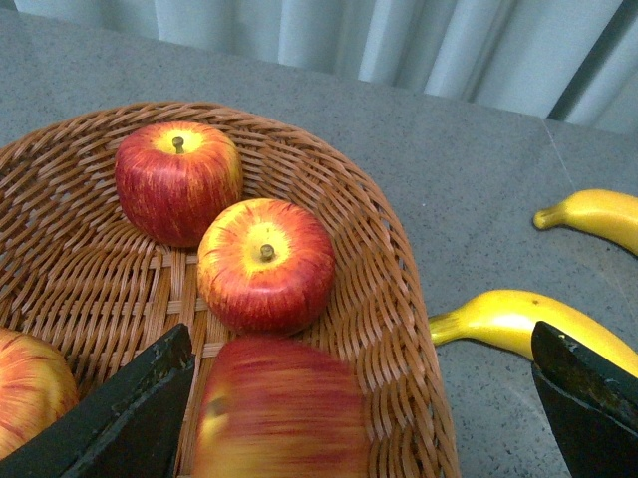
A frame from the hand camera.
quick check: the cropped apple @ (30, 389) left or right of the tool tip
Answer: left
Move the end effector until it points at the blurred apple @ (280, 412) — how far in each direction, sideways and vertical? Measure in cm. Number only. Count right and up as positive.
Answer: [-2.3, -6.0]
what's the forward distance to the blurred apple @ (280, 412) from the fingertips along the gripper's pointing direction
Measure in cm. Number only.
Answer: 2.1
vertical offset of the cropped apple @ (30, 389) from the tool axis in the end effector's frame? Measure in cm. Number only. Count up as positive.
Answer: -4.1
what's the forward distance to the cropped apple @ (30, 389) from the fingertips along the gripper's pointing direction
Measure in cm. Number only.
Answer: 1.5
